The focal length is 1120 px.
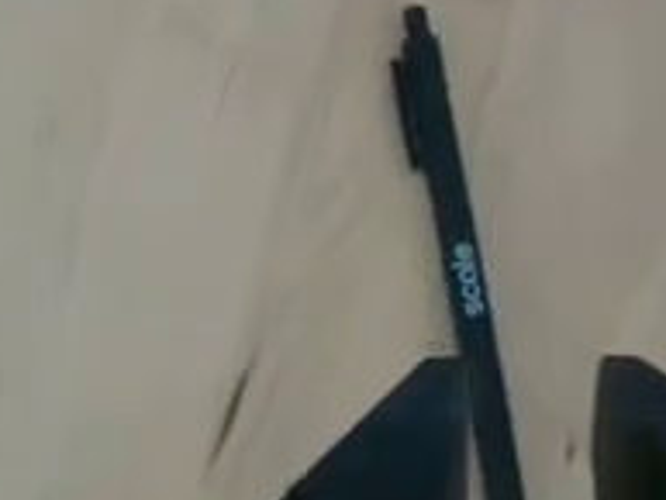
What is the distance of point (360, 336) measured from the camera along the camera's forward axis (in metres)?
0.29

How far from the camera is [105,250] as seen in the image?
283 millimetres

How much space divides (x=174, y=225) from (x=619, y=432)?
0.676ft

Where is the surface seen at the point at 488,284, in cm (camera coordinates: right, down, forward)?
(4.1, 0.9, 29.4)

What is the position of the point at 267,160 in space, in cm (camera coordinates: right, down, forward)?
(-1.6, -2.3, 29.1)

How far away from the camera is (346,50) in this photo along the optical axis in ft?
0.98

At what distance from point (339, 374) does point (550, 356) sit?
0.06 meters

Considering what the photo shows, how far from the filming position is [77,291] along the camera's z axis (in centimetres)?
28.1

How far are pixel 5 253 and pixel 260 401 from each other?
0.07 metres

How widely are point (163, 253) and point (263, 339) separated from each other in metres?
0.03

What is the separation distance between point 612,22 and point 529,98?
0.03m

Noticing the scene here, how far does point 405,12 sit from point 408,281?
0.07 m

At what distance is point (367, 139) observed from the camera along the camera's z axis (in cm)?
29.5

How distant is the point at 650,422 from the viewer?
3.44 inches

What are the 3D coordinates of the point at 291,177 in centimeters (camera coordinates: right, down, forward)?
(-1.0, -1.9, 29.1)

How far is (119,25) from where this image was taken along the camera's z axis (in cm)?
29.1

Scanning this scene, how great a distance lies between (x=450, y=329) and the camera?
0.955 ft

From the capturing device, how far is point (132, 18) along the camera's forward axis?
0.29m
